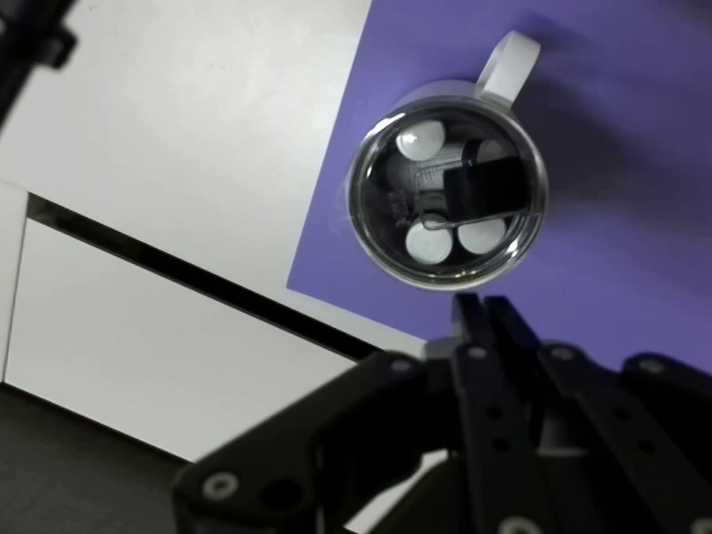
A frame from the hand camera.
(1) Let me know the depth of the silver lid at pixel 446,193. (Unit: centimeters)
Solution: about 23.3 centimeters
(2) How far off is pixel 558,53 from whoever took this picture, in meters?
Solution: about 0.285 meters
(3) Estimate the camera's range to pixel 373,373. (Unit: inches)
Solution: about 4.6 inches
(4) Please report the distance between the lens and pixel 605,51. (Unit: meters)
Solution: about 0.281 meters
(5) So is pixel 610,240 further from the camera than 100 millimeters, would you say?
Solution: yes
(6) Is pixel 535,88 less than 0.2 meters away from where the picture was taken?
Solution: no
